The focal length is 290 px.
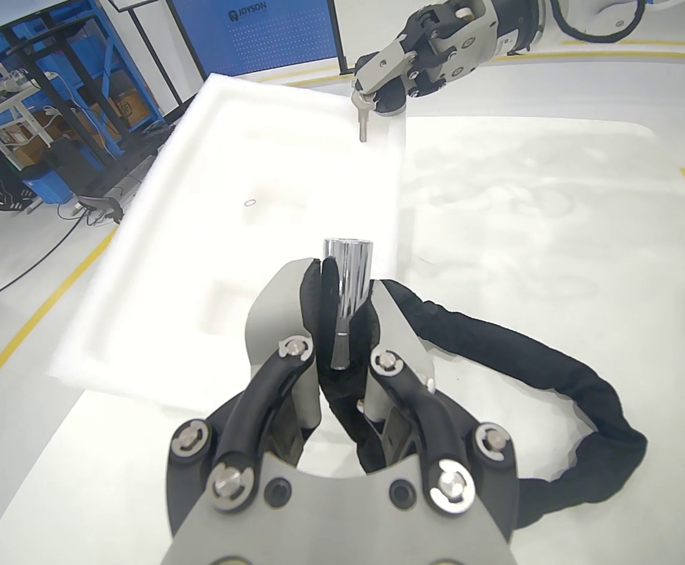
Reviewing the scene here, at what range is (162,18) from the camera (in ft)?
8.40

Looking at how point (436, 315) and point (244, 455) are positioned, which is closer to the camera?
point (244, 455)

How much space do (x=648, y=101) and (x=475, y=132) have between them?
207.6 cm

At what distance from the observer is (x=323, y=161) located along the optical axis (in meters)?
0.29

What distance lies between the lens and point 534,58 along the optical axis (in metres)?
2.18

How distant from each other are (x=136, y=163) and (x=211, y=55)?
1.65 meters

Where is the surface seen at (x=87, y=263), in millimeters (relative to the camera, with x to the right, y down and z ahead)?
(-1401, -104, 1550)

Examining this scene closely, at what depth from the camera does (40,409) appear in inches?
40.11

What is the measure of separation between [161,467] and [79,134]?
2.46 metres

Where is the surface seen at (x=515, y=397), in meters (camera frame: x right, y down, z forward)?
(0.130, 0.086, 0.213)

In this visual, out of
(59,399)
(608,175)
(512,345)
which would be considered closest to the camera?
(512,345)

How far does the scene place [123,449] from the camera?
0.23 m

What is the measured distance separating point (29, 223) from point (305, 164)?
2994mm

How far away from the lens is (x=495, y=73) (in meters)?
2.10

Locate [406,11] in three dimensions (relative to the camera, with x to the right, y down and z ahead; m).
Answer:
(0.510, -2.167, 2.250)

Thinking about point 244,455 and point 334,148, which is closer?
point 244,455

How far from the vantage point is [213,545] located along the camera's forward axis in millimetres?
50

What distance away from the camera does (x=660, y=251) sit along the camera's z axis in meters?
0.27

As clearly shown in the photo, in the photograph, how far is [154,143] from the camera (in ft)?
7.17

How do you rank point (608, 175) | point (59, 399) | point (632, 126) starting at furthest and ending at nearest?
point (59, 399) → point (632, 126) → point (608, 175)

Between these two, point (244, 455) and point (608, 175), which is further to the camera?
point (608, 175)

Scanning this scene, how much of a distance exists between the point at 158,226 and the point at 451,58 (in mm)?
289

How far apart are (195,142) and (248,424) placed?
10.91 inches
